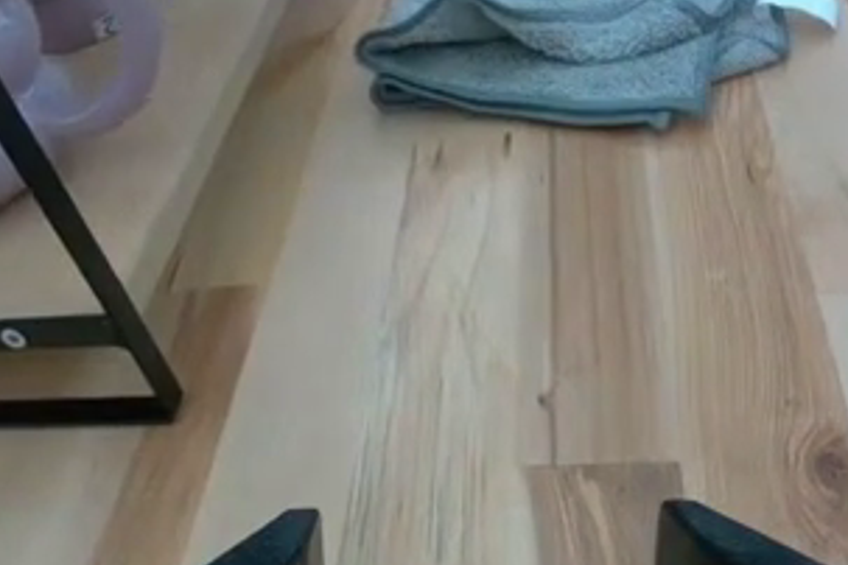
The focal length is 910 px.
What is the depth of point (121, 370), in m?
0.302
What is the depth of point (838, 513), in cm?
21.7
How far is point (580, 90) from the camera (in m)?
0.347
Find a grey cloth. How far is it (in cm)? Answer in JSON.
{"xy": [575, 23], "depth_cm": 36.1}
